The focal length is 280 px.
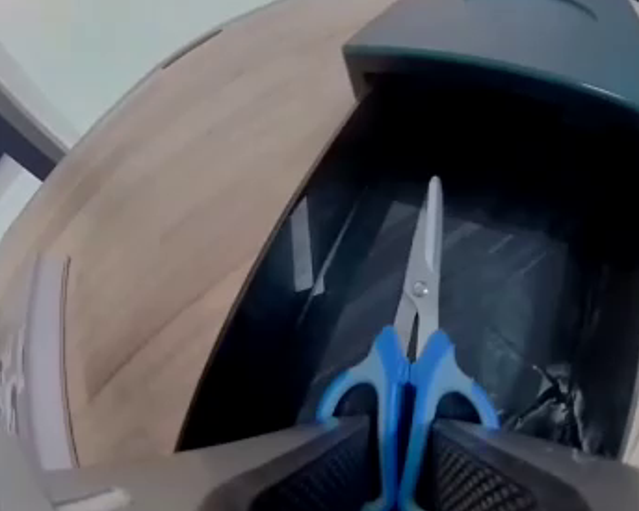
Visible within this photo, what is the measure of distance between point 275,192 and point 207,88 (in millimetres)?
272

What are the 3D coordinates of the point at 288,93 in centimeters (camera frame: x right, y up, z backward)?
(-3.4, 15.1, -25.6)

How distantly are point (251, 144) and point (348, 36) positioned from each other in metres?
0.196

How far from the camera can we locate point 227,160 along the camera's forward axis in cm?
23.3

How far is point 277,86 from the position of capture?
0.274 meters

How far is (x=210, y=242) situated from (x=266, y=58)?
27.9cm

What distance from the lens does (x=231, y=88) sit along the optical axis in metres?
0.318

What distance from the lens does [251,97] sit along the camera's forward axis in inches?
11.09

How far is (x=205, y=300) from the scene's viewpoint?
16.9 cm

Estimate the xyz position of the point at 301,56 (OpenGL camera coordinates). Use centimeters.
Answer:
(-3.1, 22.7, -29.9)

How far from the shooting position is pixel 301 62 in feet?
0.948

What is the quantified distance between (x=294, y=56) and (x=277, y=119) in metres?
0.136

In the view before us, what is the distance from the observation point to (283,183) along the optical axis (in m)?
0.191

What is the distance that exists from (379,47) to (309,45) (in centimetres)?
22.0

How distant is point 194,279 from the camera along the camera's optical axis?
0.593 feet

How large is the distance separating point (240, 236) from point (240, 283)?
3.3 centimetres

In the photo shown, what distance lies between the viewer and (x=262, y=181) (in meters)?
0.200

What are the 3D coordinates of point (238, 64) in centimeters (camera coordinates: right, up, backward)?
(-12.1, 25.9, -36.1)
